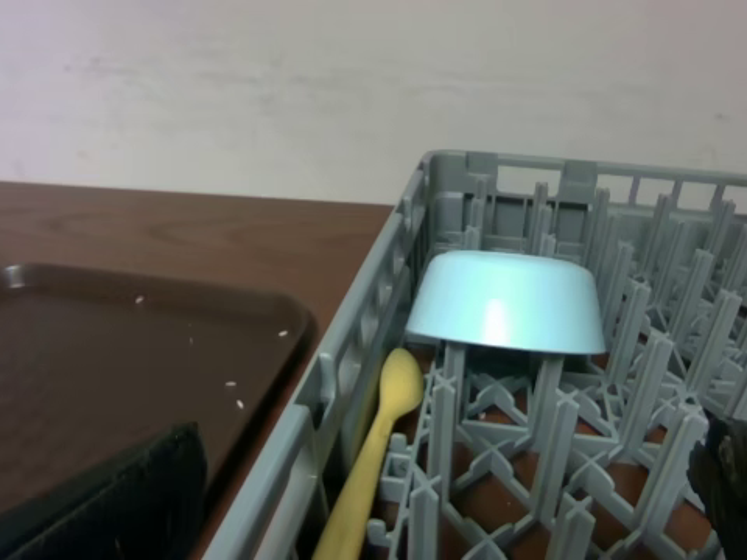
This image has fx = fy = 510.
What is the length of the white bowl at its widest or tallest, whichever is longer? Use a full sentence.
Measured along its longest side, the white bowl is about 10.1 cm.
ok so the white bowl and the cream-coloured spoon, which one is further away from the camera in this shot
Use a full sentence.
Out of the white bowl and the cream-coloured spoon, the one further from the camera is the cream-coloured spoon.
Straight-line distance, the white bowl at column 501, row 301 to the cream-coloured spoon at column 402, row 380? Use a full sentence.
The segment joining the white bowl at column 501, row 301 and the cream-coloured spoon at column 402, row 380 has a length of 8.8 cm.
